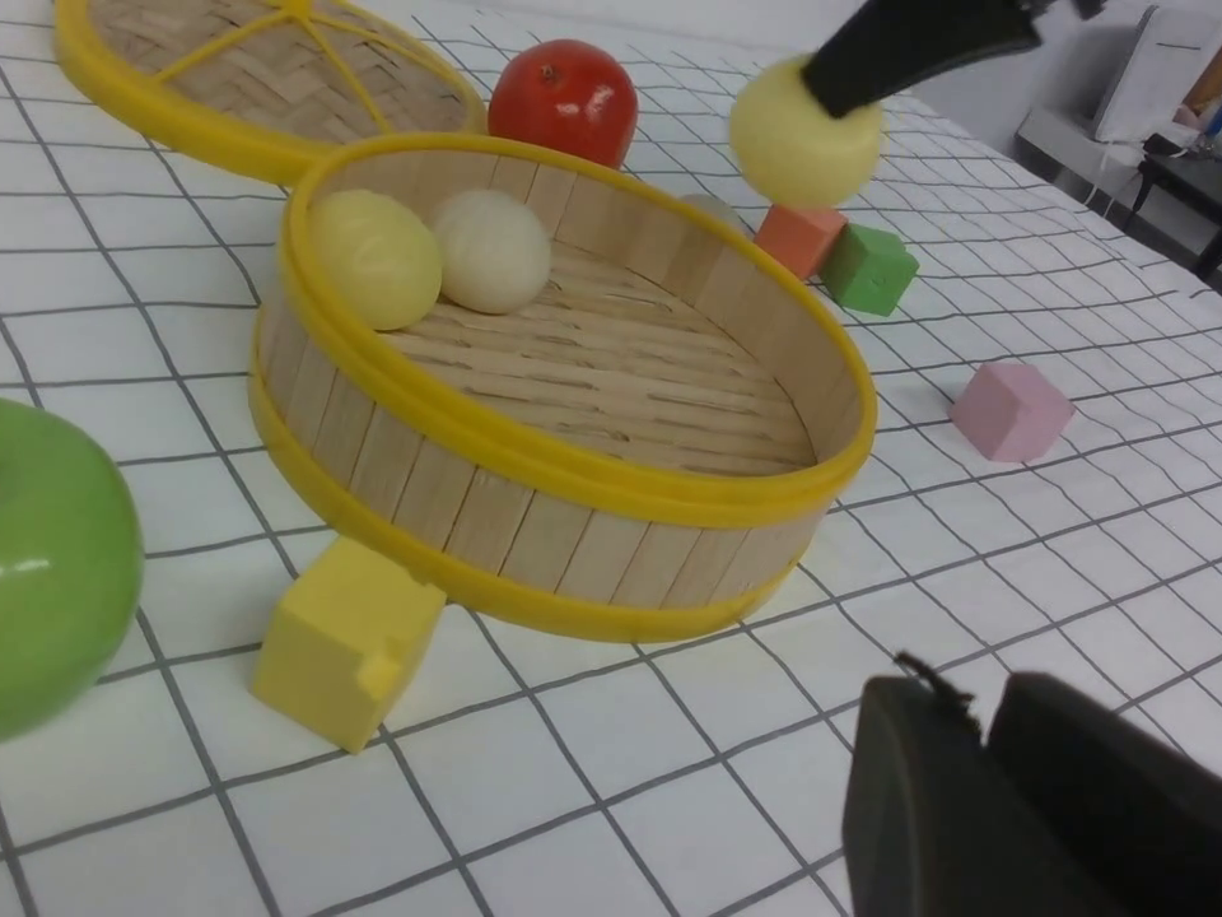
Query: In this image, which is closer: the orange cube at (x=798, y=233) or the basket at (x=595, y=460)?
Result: The basket is nearer.
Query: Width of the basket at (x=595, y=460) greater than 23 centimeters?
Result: No
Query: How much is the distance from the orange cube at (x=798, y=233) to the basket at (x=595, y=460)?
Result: My estimate is 354 millimeters.
